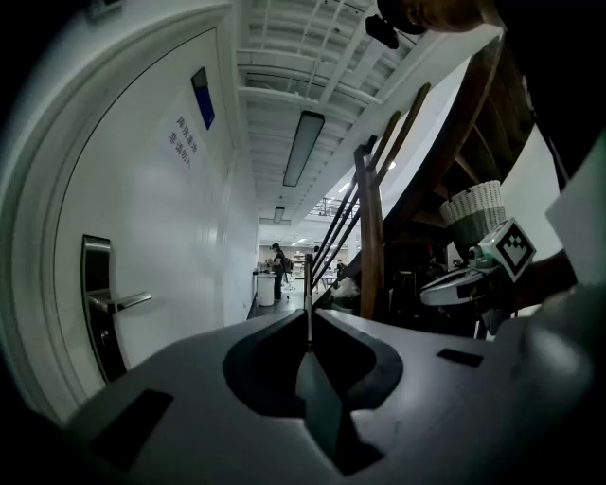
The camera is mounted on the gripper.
Of pixel (x=331, y=177) and pixel (x=190, y=133), which lies nearer to the camera?
Answer: Pixel (x=190, y=133).
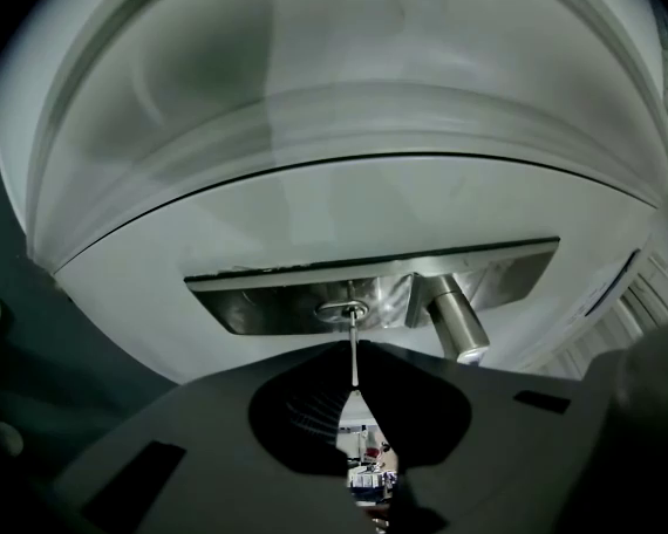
Of pixel (x=332, y=231) and the lock seen at (x=342, y=307), which lies nearer to the camera?
Answer: Pixel (x=332, y=231).
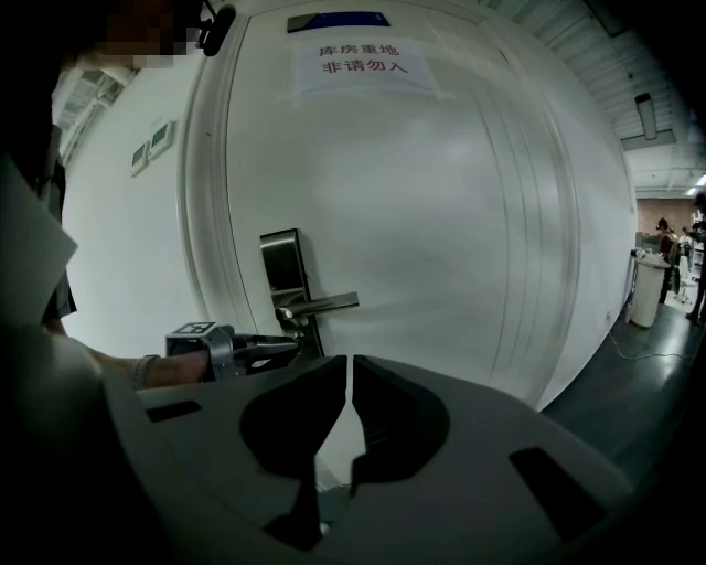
Of pixel (x=299, y=227) and pixel (x=264, y=362), which lies nearer to the camera?
Answer: Pixel (x=264, y=362).
